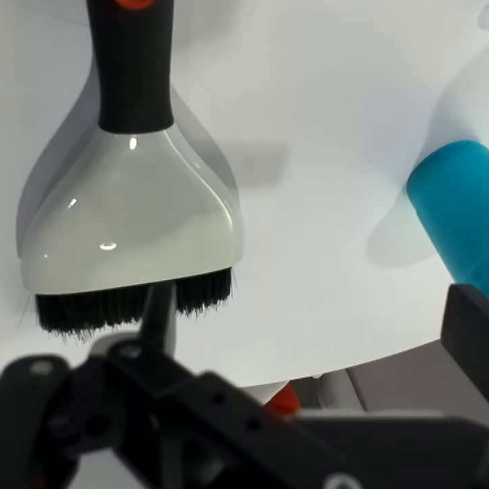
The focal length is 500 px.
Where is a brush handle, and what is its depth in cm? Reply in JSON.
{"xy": [130, 22], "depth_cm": 20.9}
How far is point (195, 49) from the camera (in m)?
0.25
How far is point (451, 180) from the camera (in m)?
0.33
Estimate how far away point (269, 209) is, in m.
0.36
